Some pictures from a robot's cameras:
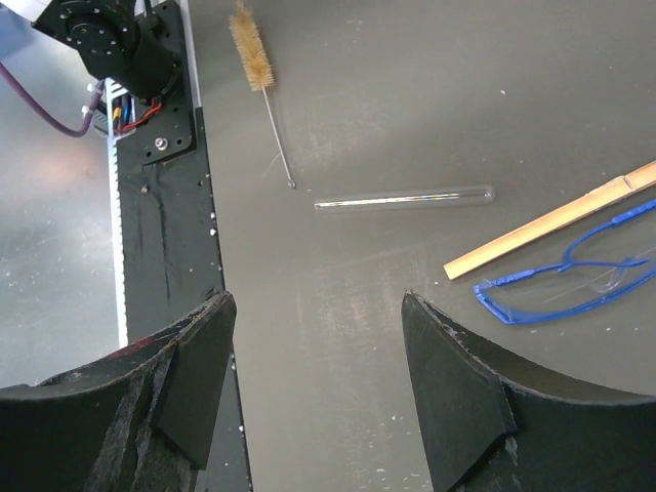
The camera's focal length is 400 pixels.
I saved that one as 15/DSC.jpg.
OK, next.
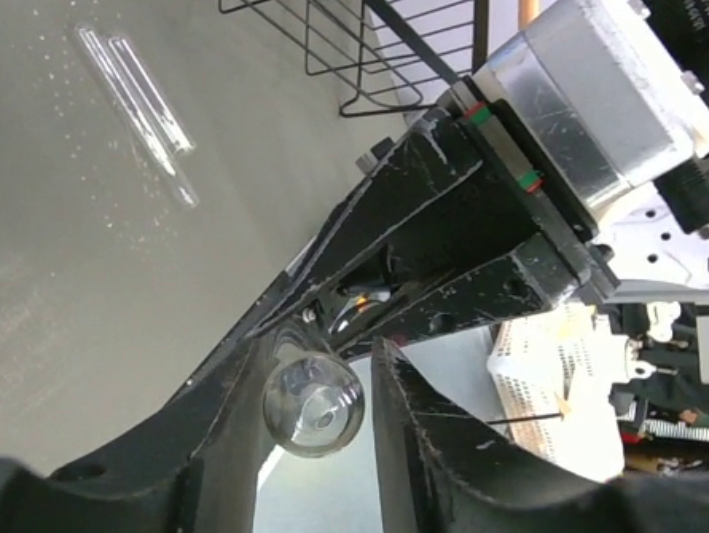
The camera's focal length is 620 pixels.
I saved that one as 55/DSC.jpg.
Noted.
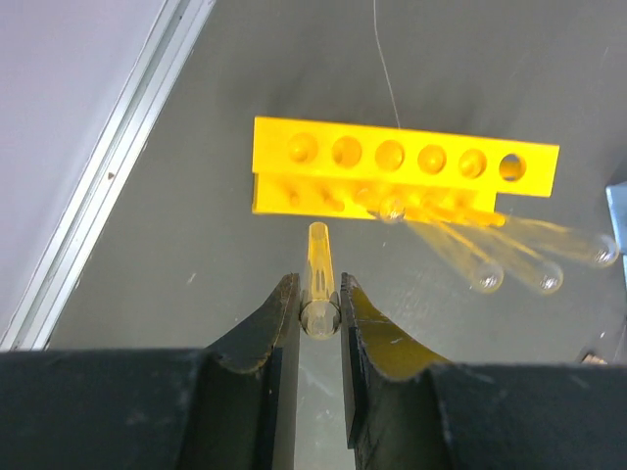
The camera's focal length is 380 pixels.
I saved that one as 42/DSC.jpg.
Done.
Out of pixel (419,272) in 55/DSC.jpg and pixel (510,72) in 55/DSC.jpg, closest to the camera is pixel (510,72) in 55/DSC.jpg.
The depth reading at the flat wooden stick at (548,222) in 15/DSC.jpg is 29.1 centimeters.
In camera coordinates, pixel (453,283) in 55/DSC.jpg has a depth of 20.3 centimeters.
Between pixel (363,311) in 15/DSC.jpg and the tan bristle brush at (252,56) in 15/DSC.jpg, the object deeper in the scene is the tan bristle brush at (252,56) in 15/DSC.jpg.
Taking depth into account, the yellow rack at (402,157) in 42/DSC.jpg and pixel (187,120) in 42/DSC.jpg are 20.1 centimeters apart.
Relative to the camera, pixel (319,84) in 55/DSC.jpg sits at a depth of 64.6 centimeters.
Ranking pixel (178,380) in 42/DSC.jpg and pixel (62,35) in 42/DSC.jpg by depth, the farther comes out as pixel (62,35) in 42/DSC.jpg.
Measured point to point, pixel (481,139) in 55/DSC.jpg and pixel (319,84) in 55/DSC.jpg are 49.1 centimeters apart.
